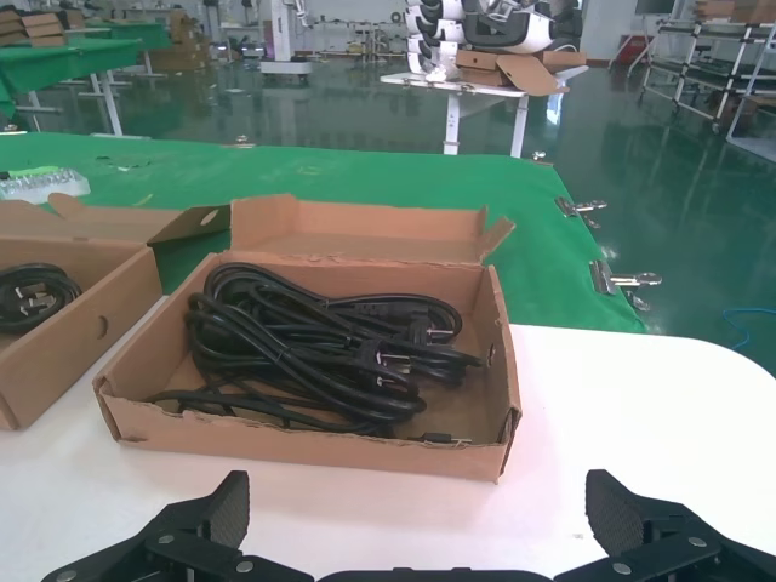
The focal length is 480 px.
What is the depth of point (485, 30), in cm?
152.9
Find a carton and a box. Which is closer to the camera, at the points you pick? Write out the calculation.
Carton: pixel (497, 69), depth ≈ 155.9 cm
Box: pixel (317, 235), depth ≈ 57.7 cm
Depths: 57.7 < 155.9
Closer to the camera: box
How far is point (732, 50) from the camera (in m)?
3.713
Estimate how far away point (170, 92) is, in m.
4.535
